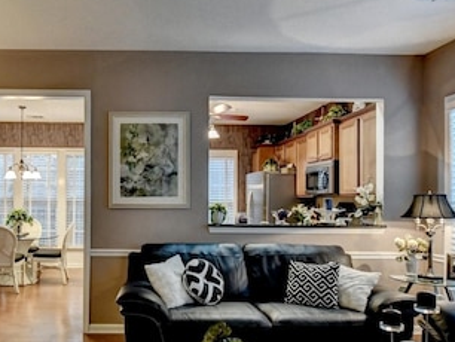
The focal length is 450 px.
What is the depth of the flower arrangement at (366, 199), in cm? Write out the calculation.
Opposite edges: (368, 182), (368, 216)
Real size ≈ 33.2 cm
Apparent size = 216 − 182 = 34 px
Depth = focal length × real size ÷ apparent size = 450 × 33.2 ÷ 34 = 439.4 cm
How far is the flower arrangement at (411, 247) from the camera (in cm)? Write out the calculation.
Opposite edges: (394, 245), (428, 245)
Real size ≈ 29.4 cm
Apparent size = 428 − 394 = 34 px
Depth = focal length × real size ÷ apparent size = 450 × 29.4 ÷ 34 = 389.1 cm
